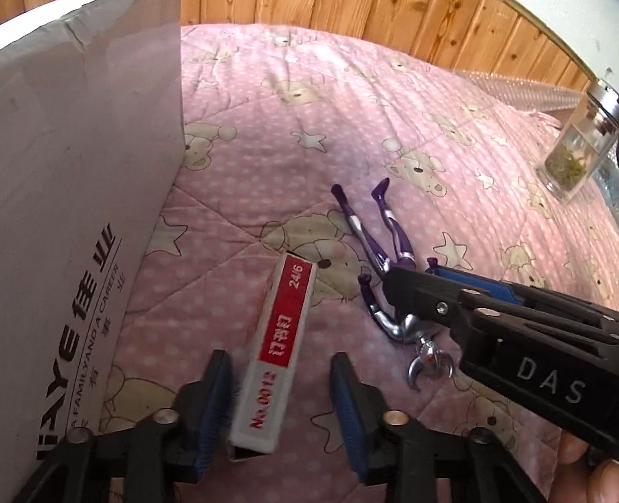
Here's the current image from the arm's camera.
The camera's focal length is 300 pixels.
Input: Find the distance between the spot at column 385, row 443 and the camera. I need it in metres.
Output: around 0.068 metres
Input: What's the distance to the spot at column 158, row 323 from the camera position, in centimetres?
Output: around 11.9 centimetres
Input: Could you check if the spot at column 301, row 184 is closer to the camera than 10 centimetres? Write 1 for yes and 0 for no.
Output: 0
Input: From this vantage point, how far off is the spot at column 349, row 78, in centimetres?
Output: around 30.9 centimetres
